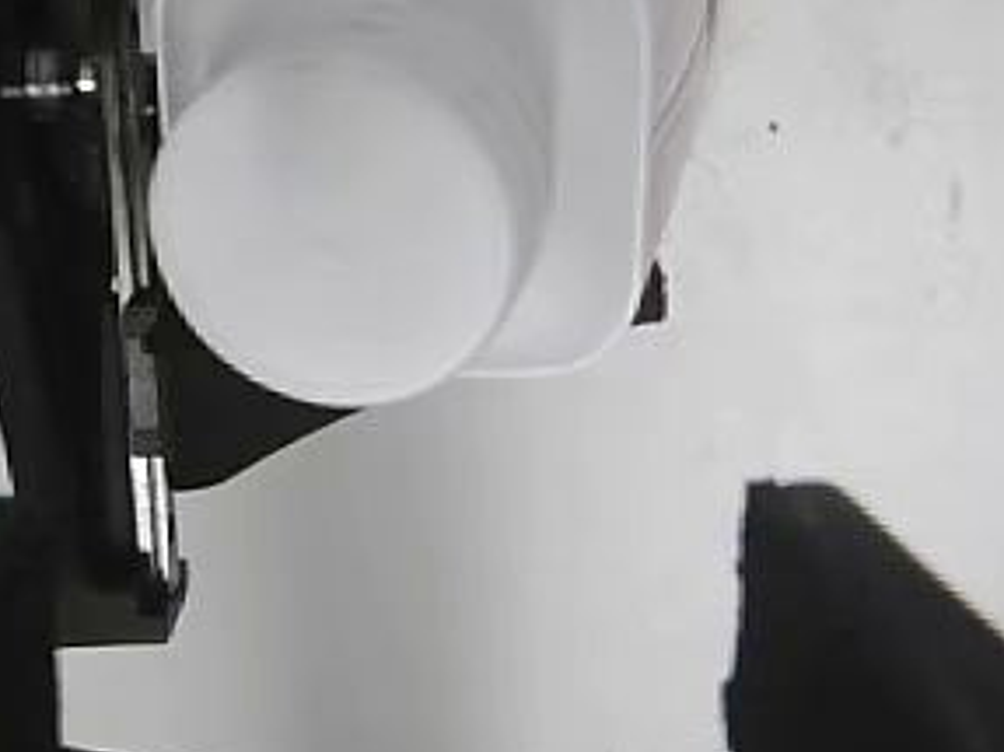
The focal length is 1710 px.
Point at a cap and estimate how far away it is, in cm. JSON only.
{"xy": [330, 225], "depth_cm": 16.8}
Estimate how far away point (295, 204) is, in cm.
16.8
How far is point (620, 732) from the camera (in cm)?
33.5
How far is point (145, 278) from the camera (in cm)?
24.0
